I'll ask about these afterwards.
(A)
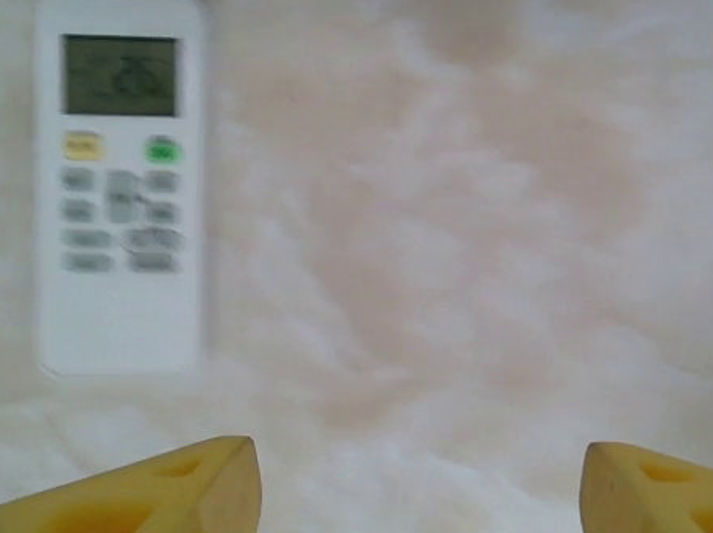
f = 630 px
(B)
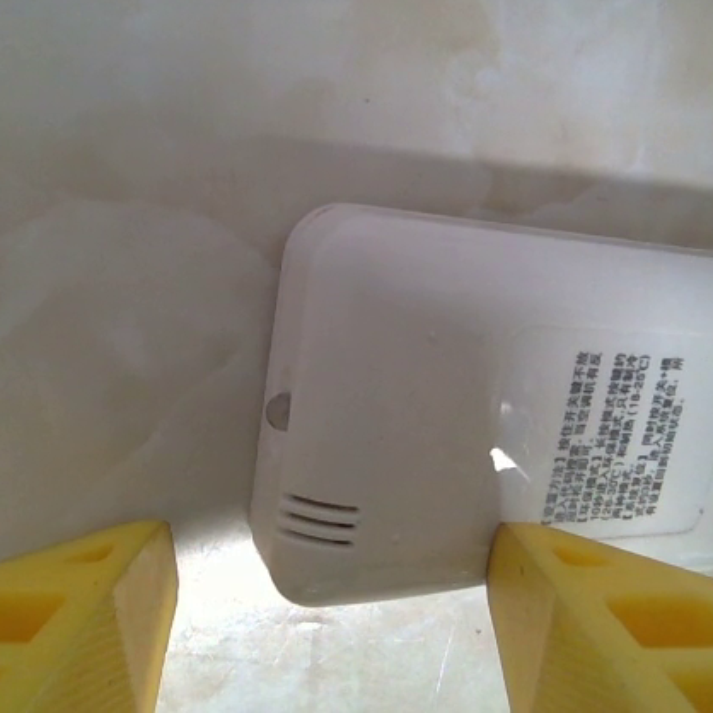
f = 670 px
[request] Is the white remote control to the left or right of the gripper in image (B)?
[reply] Right
